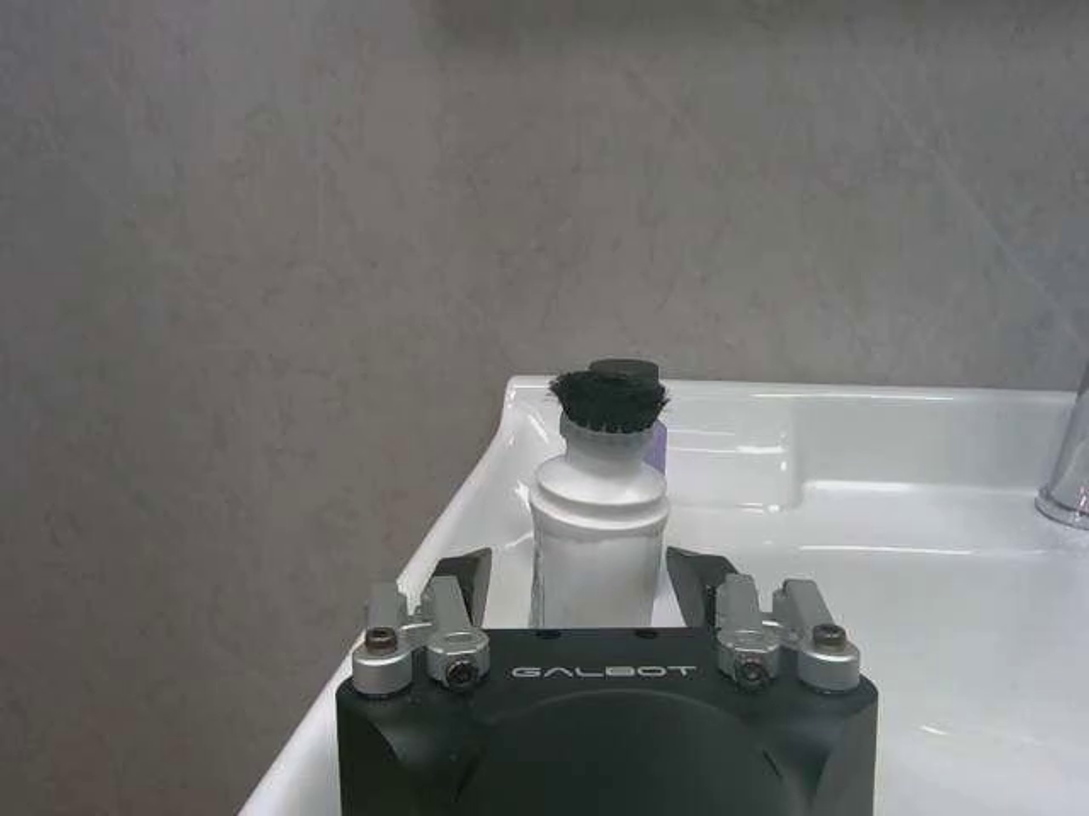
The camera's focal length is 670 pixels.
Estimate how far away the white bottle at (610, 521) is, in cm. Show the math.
Actual size ≈ 3.6 cm
Edges: (535, 521), (666, 521)
Size in the image = 666 − 535 = 131 px
Depth = focal length × actual size ÷ size in the image = 670 × 3.6 ÷ 131 = 18.4 cm
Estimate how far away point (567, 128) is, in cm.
47.8
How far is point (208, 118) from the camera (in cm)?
51.2
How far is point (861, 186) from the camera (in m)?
0.462
